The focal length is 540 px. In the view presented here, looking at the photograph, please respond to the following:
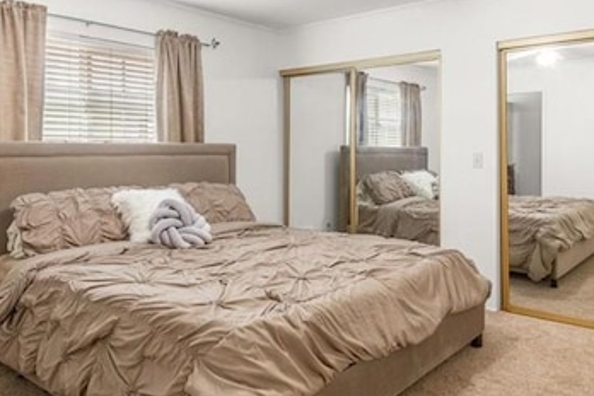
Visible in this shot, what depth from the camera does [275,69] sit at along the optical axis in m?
5.43

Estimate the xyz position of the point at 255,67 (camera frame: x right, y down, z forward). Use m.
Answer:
(-0.39, -1.26, 5.24)

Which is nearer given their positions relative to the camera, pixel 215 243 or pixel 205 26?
pixel 215 243

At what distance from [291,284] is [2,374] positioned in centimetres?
181

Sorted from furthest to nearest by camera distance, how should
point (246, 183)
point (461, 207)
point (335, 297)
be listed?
point (246, 183)
point (461, 207)
point (335, 297)

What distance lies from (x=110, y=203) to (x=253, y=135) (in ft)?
6.32

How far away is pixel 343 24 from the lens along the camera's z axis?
491 centimetres

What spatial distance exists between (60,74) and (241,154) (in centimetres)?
171

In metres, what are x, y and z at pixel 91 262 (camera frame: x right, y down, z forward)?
(-1.06, 0.33, 2.92)

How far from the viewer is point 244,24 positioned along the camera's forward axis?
5130 millimetres

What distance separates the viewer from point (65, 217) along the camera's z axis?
11.0 ft

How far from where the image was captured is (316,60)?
5.14 meters

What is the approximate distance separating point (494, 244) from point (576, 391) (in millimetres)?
1508

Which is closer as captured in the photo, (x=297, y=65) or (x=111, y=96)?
(x=111, y=96)

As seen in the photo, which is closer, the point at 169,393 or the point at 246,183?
the point at 169,393

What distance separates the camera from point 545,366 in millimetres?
2995

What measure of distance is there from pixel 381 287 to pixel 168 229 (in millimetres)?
1470

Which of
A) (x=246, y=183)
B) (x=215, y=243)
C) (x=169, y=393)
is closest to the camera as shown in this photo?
(x=169, y=393)

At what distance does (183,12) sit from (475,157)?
8.91ft

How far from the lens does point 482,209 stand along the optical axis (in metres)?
4.09

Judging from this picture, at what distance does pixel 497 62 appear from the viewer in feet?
12.9

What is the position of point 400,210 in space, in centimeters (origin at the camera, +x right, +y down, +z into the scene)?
(90, 11, 465)

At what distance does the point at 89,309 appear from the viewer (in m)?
2.35
